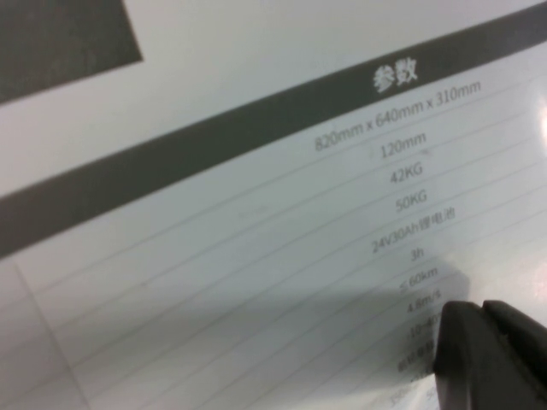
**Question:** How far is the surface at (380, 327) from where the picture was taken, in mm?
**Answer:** 108 mm

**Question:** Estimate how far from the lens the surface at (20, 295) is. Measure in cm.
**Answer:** 7.5 cm

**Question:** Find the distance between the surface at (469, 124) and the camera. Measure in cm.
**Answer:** 11.0 cm

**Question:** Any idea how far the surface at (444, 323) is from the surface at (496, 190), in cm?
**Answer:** 3.3 cm

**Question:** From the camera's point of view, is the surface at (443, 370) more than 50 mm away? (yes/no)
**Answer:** yes

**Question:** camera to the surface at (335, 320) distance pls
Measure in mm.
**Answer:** 102 mm

